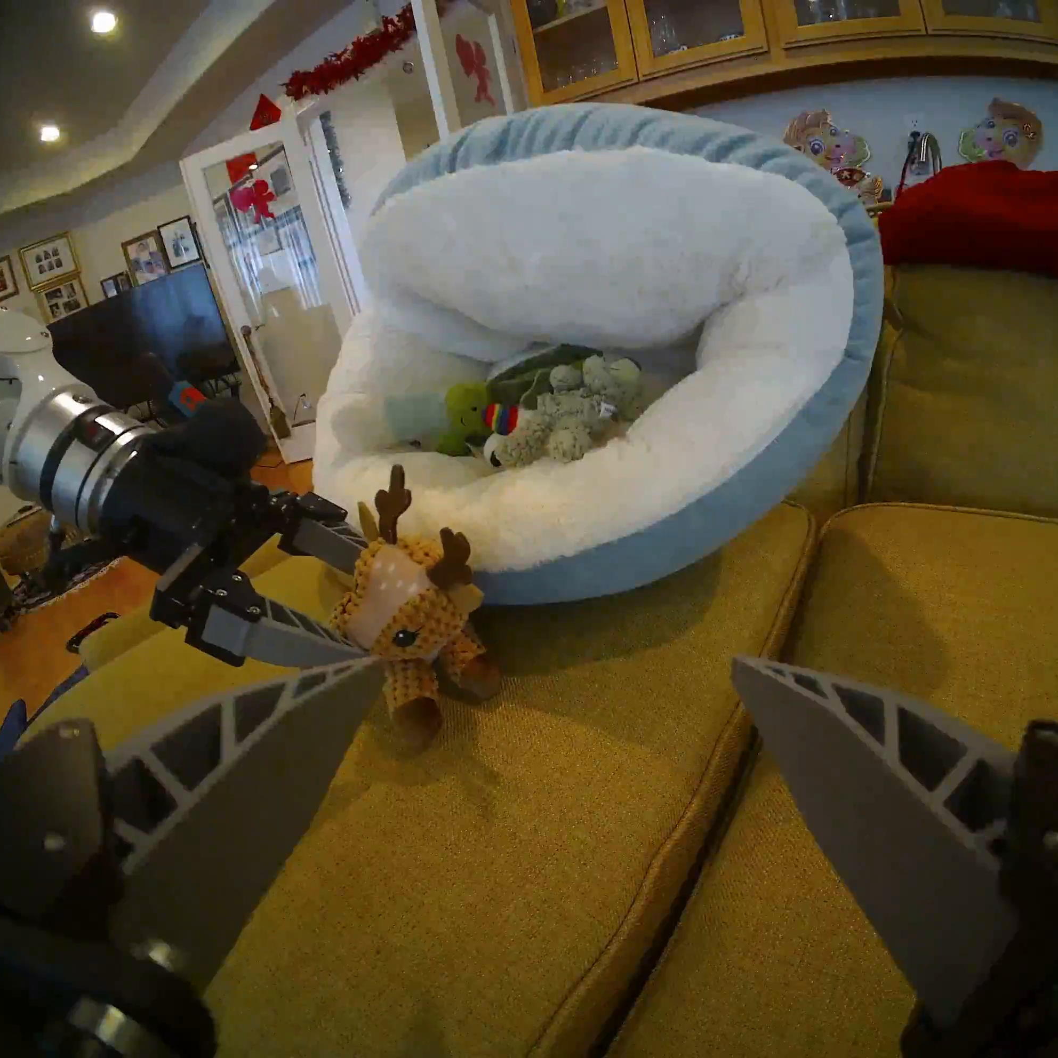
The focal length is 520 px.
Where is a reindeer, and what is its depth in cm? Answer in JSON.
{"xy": [413, 596], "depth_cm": 27.9}
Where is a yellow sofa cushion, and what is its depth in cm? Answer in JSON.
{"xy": [474, 894], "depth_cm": 23.2}
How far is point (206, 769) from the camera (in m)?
0.07
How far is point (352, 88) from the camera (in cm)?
239.0
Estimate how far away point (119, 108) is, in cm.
248.3
